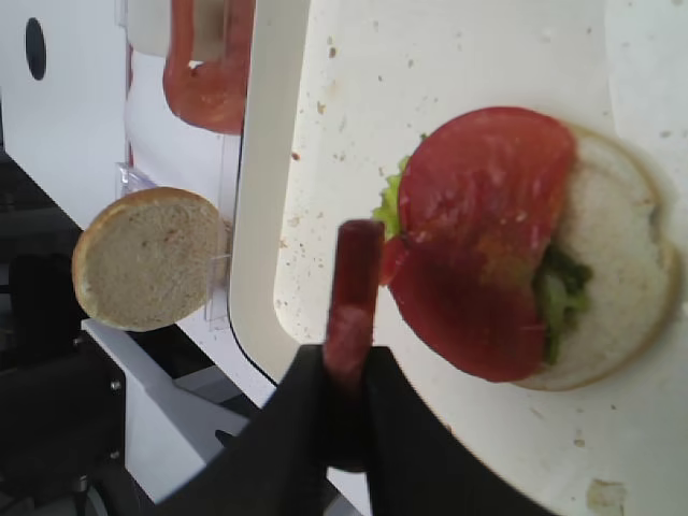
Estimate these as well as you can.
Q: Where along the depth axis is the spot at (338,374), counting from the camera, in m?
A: about 0.102 m
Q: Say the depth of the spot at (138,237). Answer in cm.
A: about 26.8 cm
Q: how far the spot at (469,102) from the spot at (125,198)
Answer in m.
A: about 0.172 m
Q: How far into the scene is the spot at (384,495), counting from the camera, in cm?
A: about 8.0 cm
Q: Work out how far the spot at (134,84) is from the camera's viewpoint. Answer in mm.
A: about 370 mm
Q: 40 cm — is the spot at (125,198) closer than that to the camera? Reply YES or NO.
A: YES
